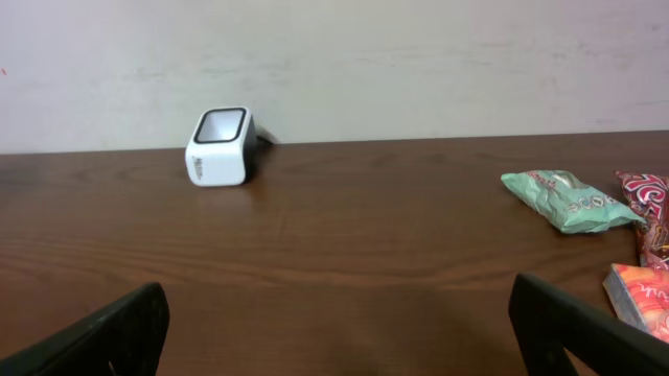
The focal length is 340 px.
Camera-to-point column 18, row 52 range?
602 mm
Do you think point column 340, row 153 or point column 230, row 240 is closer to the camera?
Point column 230, row 240
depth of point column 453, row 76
546 mm
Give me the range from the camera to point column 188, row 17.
537 mm
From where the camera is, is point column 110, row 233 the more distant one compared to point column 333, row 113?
No
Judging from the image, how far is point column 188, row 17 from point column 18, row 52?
339 mm
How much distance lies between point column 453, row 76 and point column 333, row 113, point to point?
204 mm
